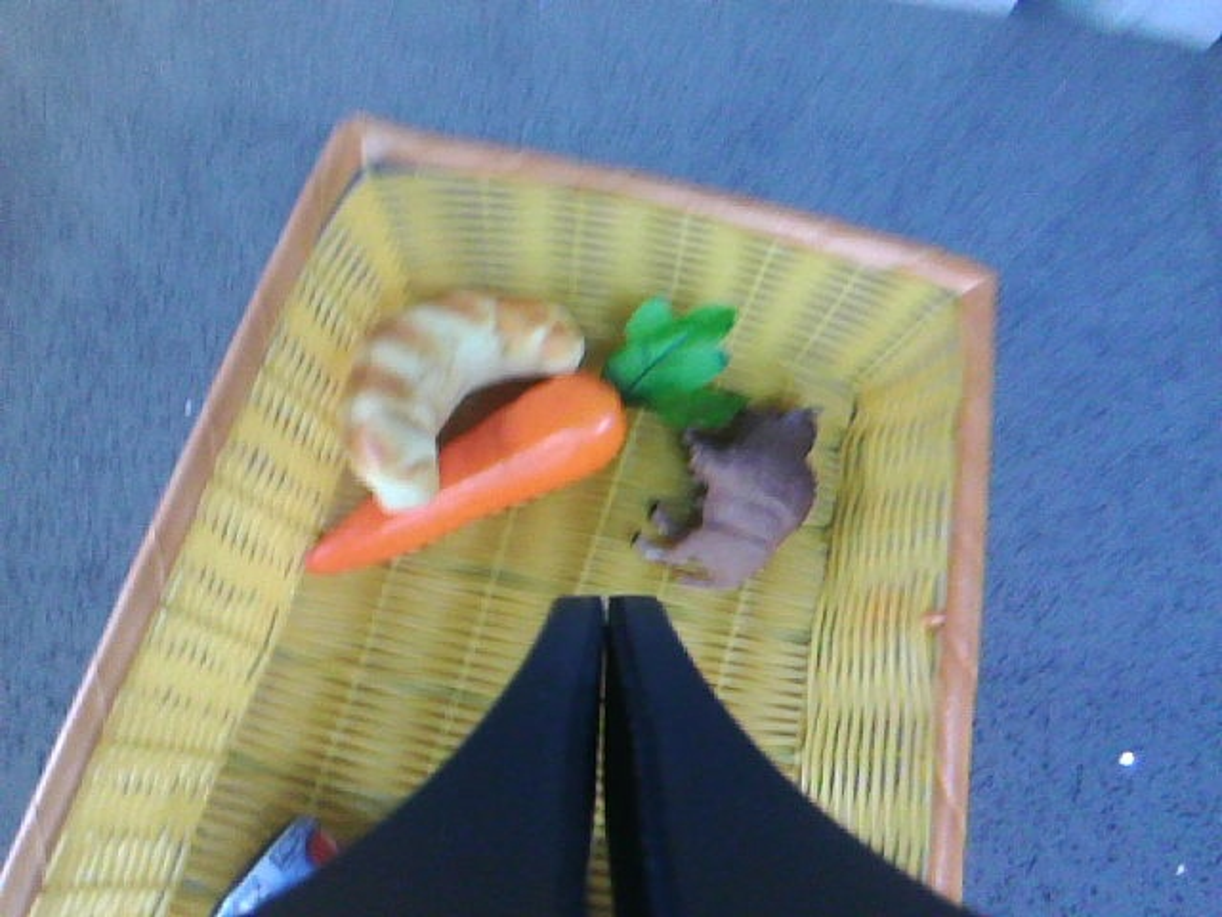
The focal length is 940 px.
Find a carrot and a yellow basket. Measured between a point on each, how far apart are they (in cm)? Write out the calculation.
Carrot: pixel (558, 430), depth ≈ 37.8 cm
Yellow basket: pixel (256, 692), depth ≈ 36.5 cm
Gap across the image ≈ 15.3 cm
Depth gap = 37.8 - 36.5 = 1.3 cm
Total distance = √(gap across the image² + depth gap²) = √(15.3² + 1.3²) = 15.4 cm
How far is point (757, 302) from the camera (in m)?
0.42
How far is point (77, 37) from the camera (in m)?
0.48
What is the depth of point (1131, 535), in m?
0.43
